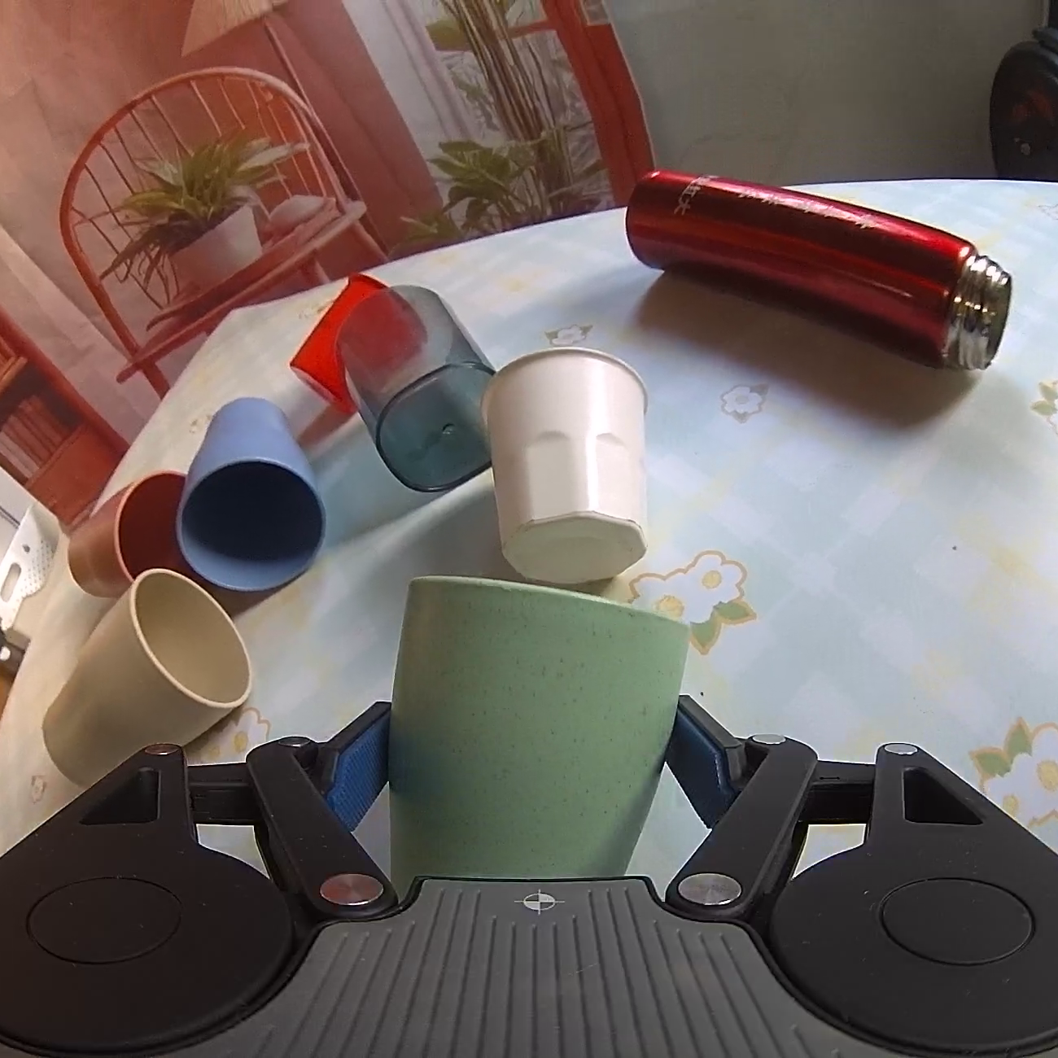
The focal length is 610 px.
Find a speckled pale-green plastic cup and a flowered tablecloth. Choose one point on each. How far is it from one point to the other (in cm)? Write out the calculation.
Speckled pale-green plastic cup: pixel (531, 717), depth ≈ 10.4 cm
Flowered tablecloth: pixel (925, 570), depth ≈ 17.9 cm
Offset in the image plane ≈ 13.8 cm
Depth offset = 17.9 - 10.4 = 7.5 cm
Total distance = √(offset in the image plane² + depth offset²) = √(13.8² + 7.5²) = 15.7 cm
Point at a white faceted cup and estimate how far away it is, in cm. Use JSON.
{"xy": [570, 464], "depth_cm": 19.0}
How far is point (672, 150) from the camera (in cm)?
105.0
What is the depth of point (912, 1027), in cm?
3.2
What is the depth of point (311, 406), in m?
0.367
